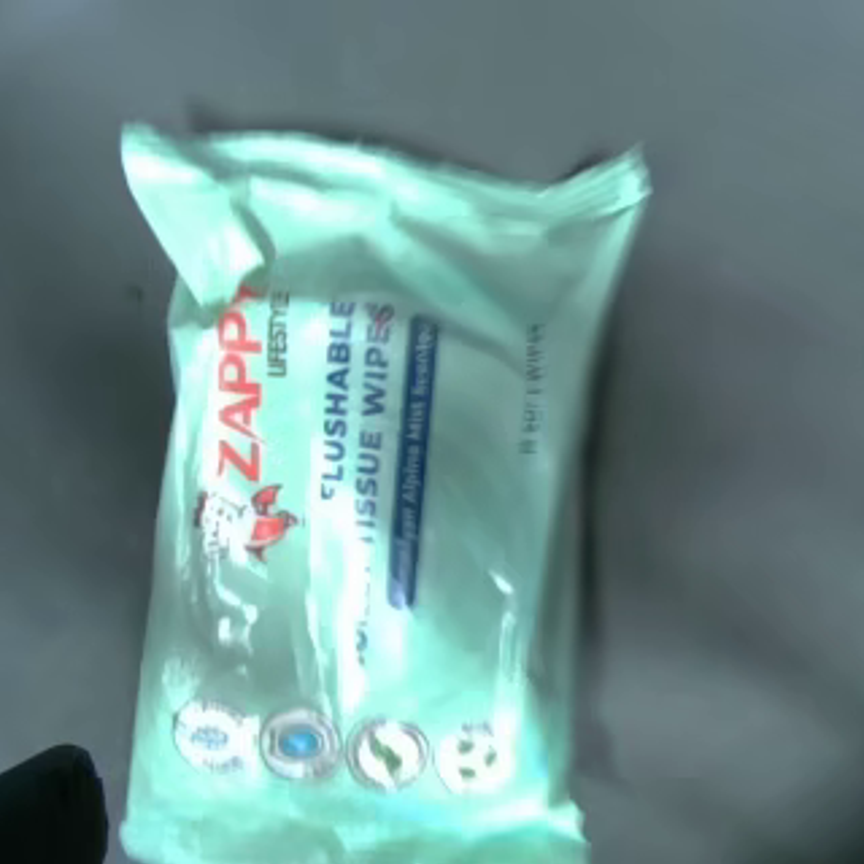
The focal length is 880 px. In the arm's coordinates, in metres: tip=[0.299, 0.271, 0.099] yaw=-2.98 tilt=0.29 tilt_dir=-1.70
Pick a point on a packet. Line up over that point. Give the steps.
Packet: pixel (390, 301)
Spot straight below the gripper: (517, 624)
Gap right in the image ~ -0.022 m
Gap up in the image ~ 0.054 m
Image right, in the arm's axes = (cos(yaw), sin(yaw)) = (cos(-2.98), sin(-2.98)) = (-0.987, -0.161)
Image up, in the arm's axes = (-sin(yaw), cos(yaw)) = (0.161, -0.987)
Move = gap right * image right + gap up * image up = -0.022 * (-0.987, -0.161) + 0.054 * (0.161, -0.987) = (0.030, -0.050) m
Goal = tip + move = (0.299, 0.271) + (0.030, -0.050) = (0.329, 0.221) m
Length of the move = sqrt(0.030**2 + (-0.050)**2) = 0.058 m
Lined up to begin with (within 0.02 m)? 0.058 >= 0.02, so no
